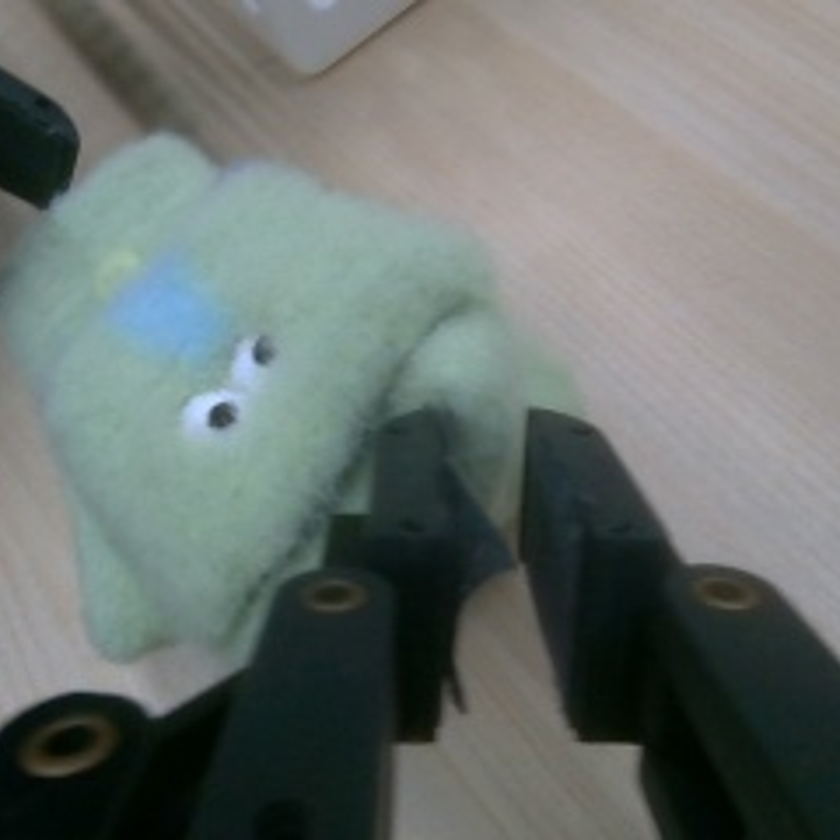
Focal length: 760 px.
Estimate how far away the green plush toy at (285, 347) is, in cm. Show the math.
True size ≈ 6.1 cm
Endpoints: (61, 463), (478, 249)
Size in the image = √((478 − 61)² + (463 − 249)²) = 469 px
Distance = focal length × true size / size in the image = 760 × 6.1 / 469 = 9.9 cm
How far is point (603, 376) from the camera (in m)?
0.150
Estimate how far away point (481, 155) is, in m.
0.178
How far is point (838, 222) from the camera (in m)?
0.149
